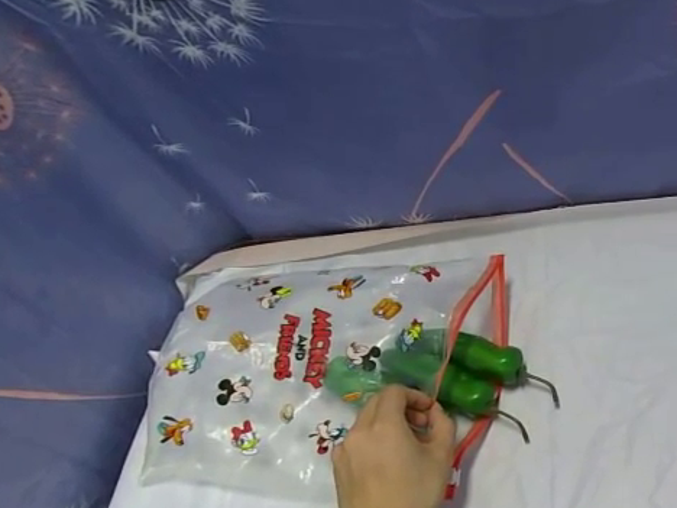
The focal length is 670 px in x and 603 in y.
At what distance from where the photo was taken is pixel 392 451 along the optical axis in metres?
0.439

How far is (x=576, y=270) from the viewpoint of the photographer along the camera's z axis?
625 millimetres

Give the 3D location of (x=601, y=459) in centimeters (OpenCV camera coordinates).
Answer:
(20.0, 18.0, 49.0)

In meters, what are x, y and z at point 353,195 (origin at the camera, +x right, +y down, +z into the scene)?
(0.016, -0.063, 0.688)

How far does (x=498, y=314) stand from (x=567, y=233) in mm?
136

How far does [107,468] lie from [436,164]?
415mm

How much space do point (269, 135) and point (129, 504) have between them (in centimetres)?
36.3

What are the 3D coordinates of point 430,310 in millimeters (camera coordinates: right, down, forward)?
(73, 51, 569)

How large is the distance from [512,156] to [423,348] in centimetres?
20.1

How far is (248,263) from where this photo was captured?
0.769 metres

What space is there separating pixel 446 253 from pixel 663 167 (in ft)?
0.761

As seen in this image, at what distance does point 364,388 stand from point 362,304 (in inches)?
3.19

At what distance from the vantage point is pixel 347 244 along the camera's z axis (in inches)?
29.56

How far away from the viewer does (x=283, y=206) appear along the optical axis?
0.734m

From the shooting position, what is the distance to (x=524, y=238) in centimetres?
67.0

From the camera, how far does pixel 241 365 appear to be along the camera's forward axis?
0.620 metres

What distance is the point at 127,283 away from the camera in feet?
2.352

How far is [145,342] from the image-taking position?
0.727 metres
